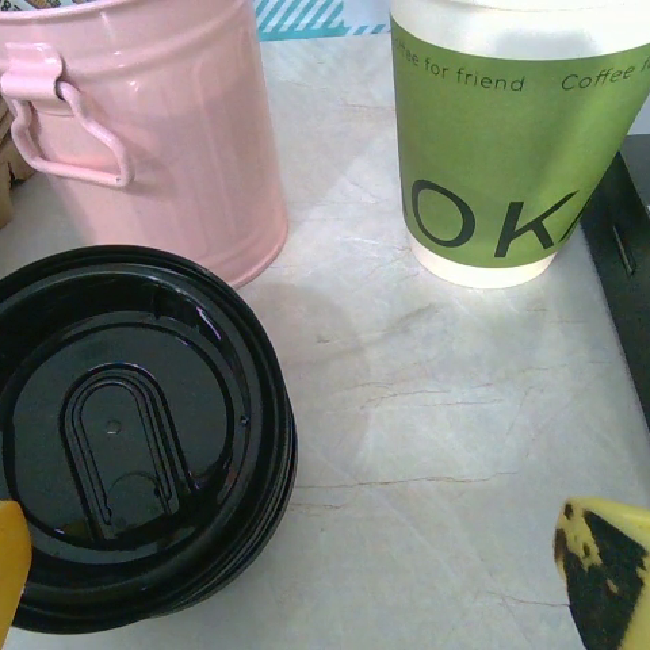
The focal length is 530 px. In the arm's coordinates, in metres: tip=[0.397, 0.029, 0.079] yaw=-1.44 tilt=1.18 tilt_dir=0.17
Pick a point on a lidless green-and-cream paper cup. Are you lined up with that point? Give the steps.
Lidless green-and-cream paper cup: at (522, 94)
Spot straight below the gripper: (315, 618)
Error right in the image ≈ 0.067 m
Error up in the image ≈ 0.109 m
Image right, in the arm's axes = (cos(yaw), sin(yaw)) = (cos(-1.44), sin(-1.44)) = (0.130, -0.991)
Image up, in the arm's axes = (-sin(yaw), cos(yaw)) = (0.991, 0.130)
Move = error right × image right + error up × image up = 0.067 × (0.130, -0.991) + 0.109 × (0.991, 0.130) = (0.117, -0.052) m
Target = tip + move = (0.397, 0.029) + (0.117, -0.052) = (0.514, -0.023) m
Length of the move = √(0.117² + (-0.052)²) = 0.128 m
Lined up (within 0.02 m)? 0.128 ≥ 0.02, so no
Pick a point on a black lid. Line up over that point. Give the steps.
Black lid: at (103, 392)
Spot straight below the gripper: (315, 618)
Error right in the image ≈ -0.052 m
Error up in the image ≈ 0.046 m
Image right, in the arm's axes = (cos(yaw), sin(yaw)) = (cos(-1.44), sin(-1.44)) = (0.130, -0.991)
Image up, in the arm's axes = (-sin(yaw), cos(yaw)) = (0.991, 0.130)
Move = error right × image right + error up × image up = -0.052 × (0.130, -0.991) + 0.046 × (0.991, 0.130) = (0.039, 0.058) m
Target = tip + move = (0.397, 0.029) + (0.039, 0.058) = (0.436, 0.087) m
Length of the move = √(0.039² + 0.058²) = 0.070 m
Lined up before moving (within 0.02 m)? 0.070 ≥ 0.02, so no
